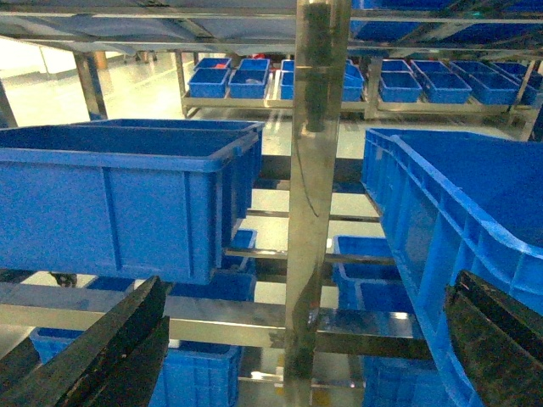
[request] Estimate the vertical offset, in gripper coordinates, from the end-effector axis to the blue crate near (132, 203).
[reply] 140 millimeters down
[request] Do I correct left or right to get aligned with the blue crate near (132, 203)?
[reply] Left
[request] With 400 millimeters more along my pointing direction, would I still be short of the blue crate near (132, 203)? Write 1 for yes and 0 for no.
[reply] 0
